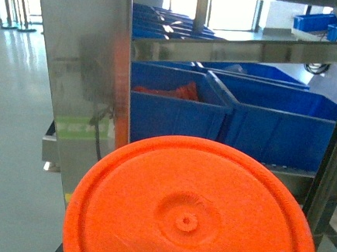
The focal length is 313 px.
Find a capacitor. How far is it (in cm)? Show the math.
Pixel: (188, 235)
Endpoints: (63, 239), (312, 239)
Span in the image = 312 − 63 = 249 px
Real span ≈ 5.2 cm
Distance = focal length × real span / span in the image = 313 × 5.2 / 249 = 6.5 cm
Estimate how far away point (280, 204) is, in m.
0.065
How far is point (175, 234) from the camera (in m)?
0.064
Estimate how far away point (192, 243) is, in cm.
6.3
